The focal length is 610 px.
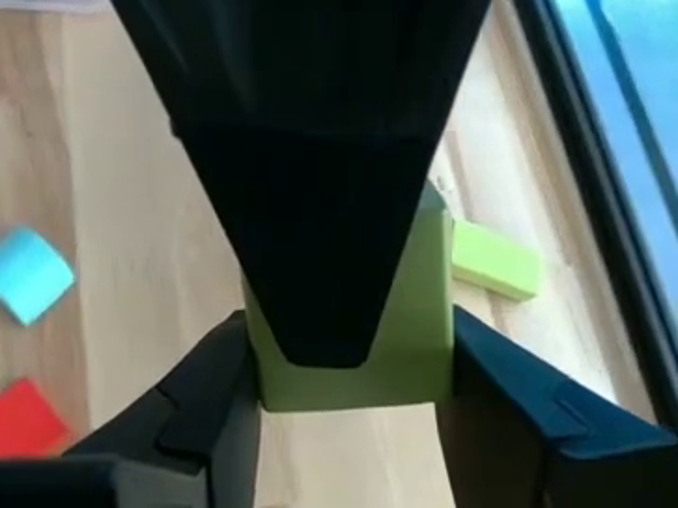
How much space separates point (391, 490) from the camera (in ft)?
1.004

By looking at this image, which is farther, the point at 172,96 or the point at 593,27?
the point at 593,27

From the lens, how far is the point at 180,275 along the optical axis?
0.294m

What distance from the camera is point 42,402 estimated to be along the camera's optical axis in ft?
0.782

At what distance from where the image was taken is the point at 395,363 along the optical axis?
88 millimetres

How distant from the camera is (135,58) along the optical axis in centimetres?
32.0

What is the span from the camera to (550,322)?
0.388 metres

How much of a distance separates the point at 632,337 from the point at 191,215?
29.2cm

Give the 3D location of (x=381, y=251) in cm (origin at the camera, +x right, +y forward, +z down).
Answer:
(0.5, 7.1, 0.0)

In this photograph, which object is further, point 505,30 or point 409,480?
point 505,30

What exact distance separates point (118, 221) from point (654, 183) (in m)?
1.922

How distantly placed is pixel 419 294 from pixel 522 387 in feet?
0.058

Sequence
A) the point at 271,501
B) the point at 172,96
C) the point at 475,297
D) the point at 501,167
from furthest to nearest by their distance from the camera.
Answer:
the point at 501,167 → the point at 475,297 → the point at 271,501 → the point at 172,96

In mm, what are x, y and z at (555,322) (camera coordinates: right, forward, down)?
(133, 390, 42)

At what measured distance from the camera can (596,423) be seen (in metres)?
0.068

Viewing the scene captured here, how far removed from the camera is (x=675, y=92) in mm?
2105

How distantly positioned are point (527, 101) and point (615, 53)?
72.29 inches

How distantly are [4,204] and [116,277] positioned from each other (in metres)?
0.062

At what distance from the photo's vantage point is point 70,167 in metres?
0.286

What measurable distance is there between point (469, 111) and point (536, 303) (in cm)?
13.6

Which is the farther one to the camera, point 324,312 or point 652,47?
point 652,47

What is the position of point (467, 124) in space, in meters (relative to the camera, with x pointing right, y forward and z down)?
(0.086, 0.415, -0.088)

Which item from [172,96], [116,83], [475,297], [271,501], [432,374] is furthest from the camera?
[475,297]
